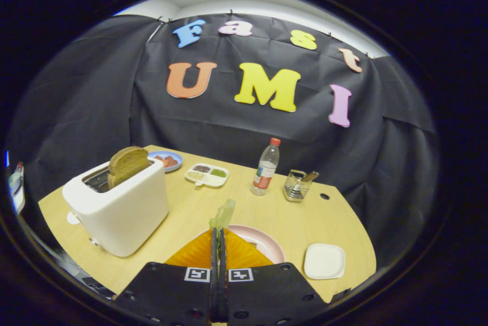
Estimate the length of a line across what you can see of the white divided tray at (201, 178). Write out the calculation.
Actual span ≈ 15.9 cm
Edges: (186, 171), (225, 179)
Span in the image = √((225 − 186)² + (179 − 171)²) = 40 px
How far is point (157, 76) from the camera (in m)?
0.71
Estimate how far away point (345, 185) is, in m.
0.77
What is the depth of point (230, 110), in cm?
78.5
